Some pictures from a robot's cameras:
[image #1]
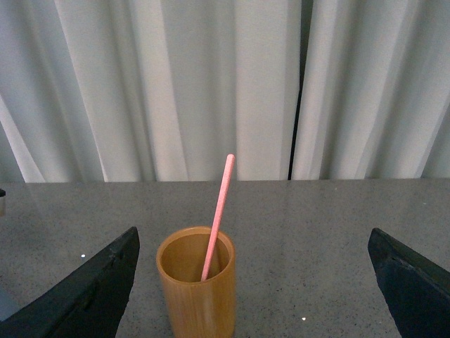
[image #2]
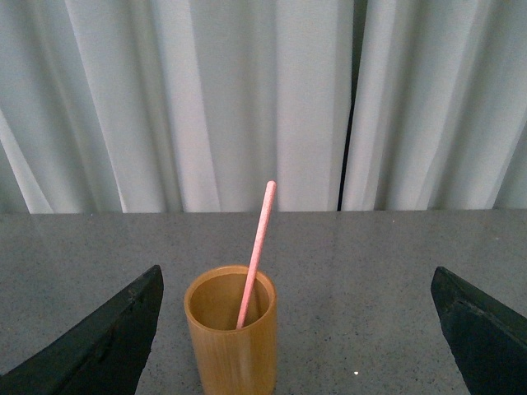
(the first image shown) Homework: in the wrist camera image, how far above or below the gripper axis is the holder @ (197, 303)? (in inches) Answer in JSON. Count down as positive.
{"down_in": 7.0}
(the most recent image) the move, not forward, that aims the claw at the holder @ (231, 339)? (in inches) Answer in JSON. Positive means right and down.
{"right_in": -1.3, "down_in": 6.3}
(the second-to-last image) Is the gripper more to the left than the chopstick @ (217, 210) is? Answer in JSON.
{"answer": false}
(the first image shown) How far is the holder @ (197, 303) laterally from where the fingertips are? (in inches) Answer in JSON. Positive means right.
{"right_in": -1.4}
